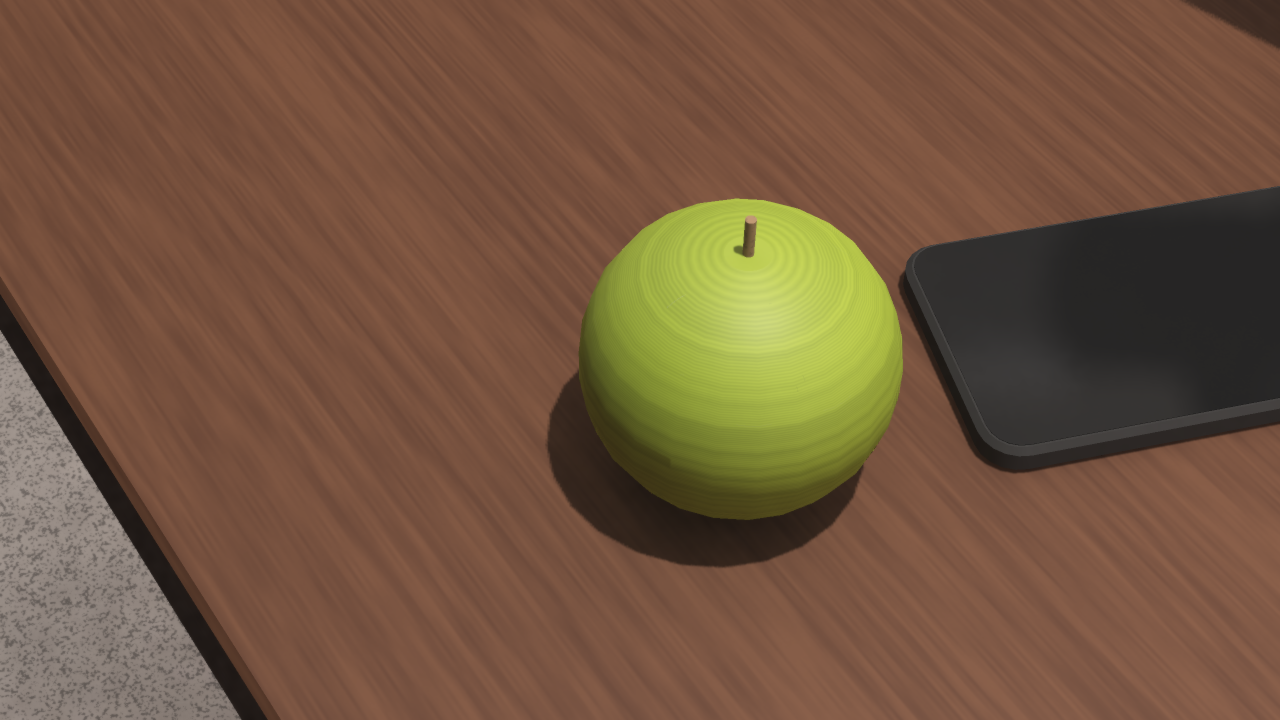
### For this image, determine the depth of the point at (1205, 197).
About 574 mm

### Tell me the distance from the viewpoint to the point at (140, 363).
About 529 mm

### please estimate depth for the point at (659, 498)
About 504 mm

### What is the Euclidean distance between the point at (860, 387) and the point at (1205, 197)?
About 160 mm

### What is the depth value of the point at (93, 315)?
About 539 mm

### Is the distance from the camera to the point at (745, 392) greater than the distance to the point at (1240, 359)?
No

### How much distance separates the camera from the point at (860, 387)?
About 462 mm

